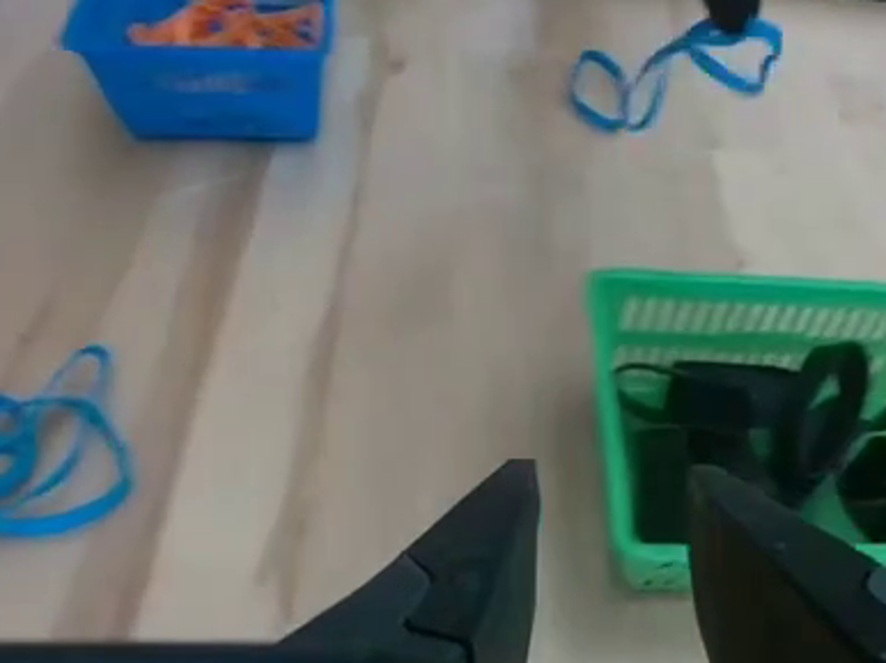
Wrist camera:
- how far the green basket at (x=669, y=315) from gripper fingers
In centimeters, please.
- Roughly 18.5 centimeters.
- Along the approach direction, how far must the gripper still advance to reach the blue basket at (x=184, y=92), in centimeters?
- Roughly 27.2 centimeters.
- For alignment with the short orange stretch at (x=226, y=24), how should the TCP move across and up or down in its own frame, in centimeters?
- Left by 18.4 centimeters / up by 8.6 centimeters.
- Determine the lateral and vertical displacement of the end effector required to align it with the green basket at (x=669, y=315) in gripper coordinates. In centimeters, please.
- Right by 3.5 centimeters / down by 2.8 centimeters.
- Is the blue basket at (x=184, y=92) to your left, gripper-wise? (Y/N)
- Y.
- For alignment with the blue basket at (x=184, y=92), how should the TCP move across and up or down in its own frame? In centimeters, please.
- Left by 18.2 centimeters / up by 5.2 centimeters.
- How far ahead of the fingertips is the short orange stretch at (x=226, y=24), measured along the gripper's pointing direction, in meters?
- Roughly 0.337 meters.
